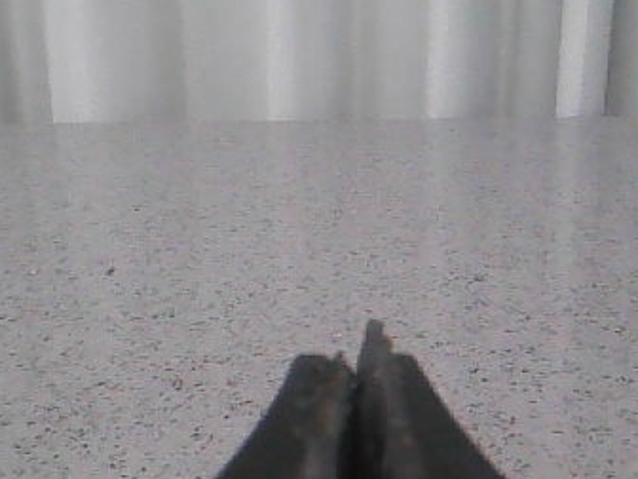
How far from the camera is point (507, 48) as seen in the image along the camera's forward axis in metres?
0.735

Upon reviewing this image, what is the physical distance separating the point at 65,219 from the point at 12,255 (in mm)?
54

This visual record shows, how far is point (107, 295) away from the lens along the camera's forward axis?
0.428 meters

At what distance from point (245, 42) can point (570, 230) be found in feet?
1.132

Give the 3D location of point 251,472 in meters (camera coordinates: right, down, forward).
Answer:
(-0.006, 0.022, 0.088)

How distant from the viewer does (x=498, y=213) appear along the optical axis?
0.524m

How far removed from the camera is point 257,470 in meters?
0.089

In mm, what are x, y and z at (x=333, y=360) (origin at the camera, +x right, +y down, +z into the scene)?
(2, 15, 119)

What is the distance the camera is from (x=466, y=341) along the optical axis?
0.377m

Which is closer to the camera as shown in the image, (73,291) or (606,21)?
(73,291)

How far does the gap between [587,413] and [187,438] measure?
138 millimetres

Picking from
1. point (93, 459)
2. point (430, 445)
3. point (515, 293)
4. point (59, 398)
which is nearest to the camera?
point (430, 445)

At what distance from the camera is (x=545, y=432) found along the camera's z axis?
1.028 feet

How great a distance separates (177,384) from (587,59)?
19.55 inches

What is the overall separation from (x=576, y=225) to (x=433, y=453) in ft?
1.421

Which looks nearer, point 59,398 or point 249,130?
point 59,398

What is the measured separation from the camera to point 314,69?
74.2 centimetres

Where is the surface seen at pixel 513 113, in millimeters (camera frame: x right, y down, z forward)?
(159, -103, 752)

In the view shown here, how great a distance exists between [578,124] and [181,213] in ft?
1.153

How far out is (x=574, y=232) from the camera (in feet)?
1.612

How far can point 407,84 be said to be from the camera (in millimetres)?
750

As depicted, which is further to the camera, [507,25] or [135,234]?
[507,25]

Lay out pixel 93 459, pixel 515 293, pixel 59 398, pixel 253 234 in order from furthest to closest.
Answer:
pixel 253 234 > pixel 515 293 > pixel 59 398 > pixel 93 459
